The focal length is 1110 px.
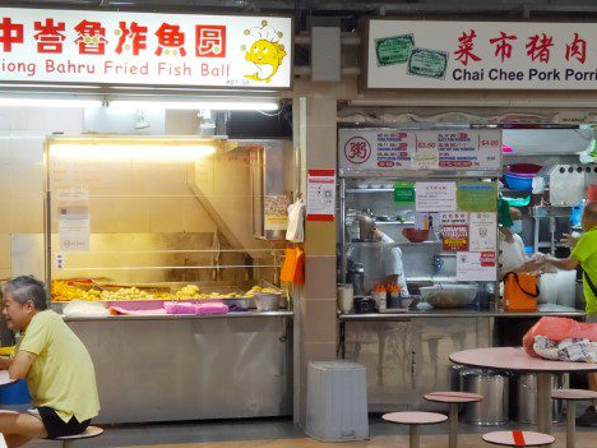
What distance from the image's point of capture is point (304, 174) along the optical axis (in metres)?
9.32

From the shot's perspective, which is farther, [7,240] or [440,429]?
[7,240]

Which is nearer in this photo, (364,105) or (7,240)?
(364,105)

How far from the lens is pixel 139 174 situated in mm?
9880

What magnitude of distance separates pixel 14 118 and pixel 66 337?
5.88 metres

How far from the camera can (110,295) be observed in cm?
957

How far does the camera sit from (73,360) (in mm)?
6371

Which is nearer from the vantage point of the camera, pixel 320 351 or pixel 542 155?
pixel 320 351

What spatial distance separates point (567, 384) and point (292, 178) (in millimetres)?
2972

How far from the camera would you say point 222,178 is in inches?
395

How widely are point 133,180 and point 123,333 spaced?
4.69 ft

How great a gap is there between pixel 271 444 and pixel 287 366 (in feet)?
3.32

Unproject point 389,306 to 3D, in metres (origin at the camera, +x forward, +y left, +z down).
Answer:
(9.77, -0.80, 0.73)

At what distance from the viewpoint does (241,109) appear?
374 inches

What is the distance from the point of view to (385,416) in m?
6.92

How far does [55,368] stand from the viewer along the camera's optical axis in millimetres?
6328

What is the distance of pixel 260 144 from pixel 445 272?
2042mm

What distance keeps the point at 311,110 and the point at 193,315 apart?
6.48 ft

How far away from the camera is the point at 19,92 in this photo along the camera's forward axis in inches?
347

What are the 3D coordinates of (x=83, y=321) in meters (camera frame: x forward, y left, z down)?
(9.18, 1.77, 0.80)

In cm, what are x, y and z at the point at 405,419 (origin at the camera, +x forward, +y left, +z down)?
(696, -67, 123)
